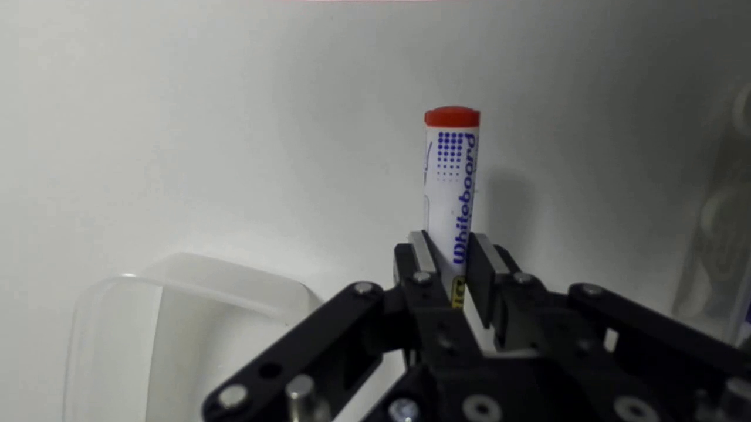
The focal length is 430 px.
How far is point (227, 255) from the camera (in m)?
0.235
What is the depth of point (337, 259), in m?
0.237
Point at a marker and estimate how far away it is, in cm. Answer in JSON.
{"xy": [450, 193], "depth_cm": 15.7}
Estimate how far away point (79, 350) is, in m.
0.253
